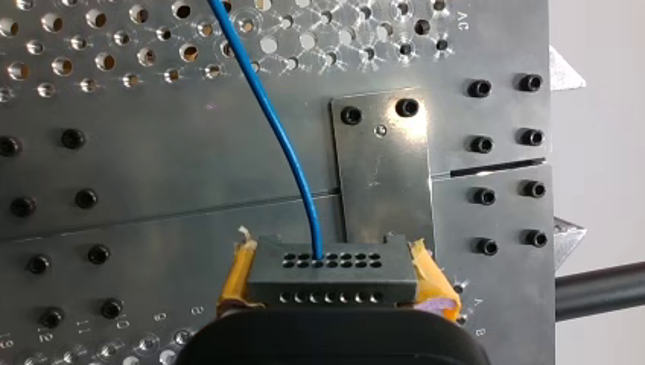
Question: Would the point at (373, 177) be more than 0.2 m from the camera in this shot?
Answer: yes

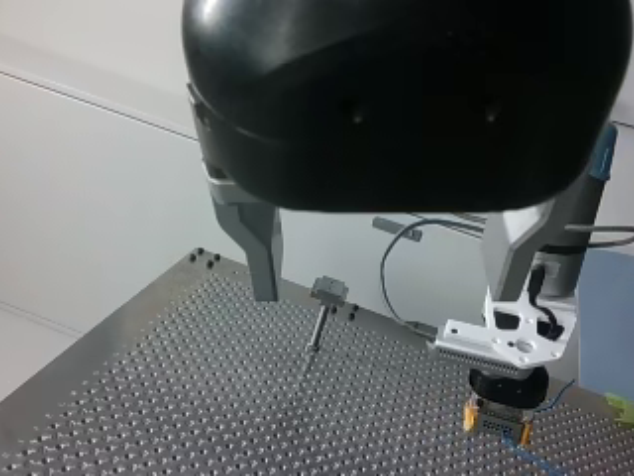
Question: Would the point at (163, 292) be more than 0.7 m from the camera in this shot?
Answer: yes

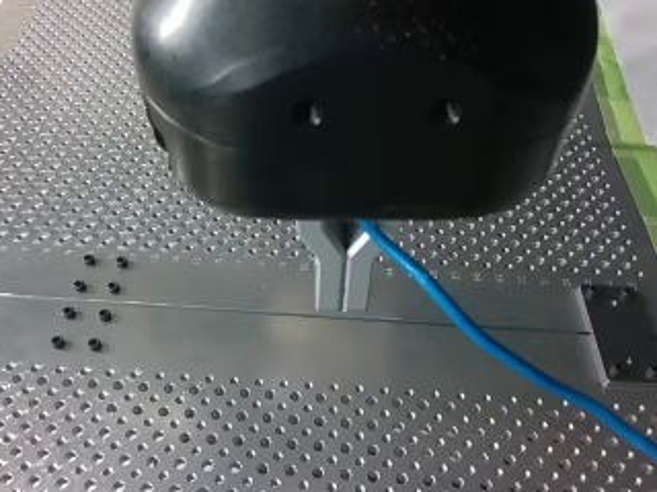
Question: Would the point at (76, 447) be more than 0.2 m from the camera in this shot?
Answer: yes

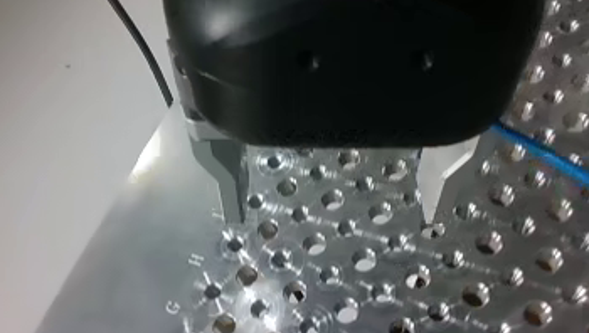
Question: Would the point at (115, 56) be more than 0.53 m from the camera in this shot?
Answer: yes

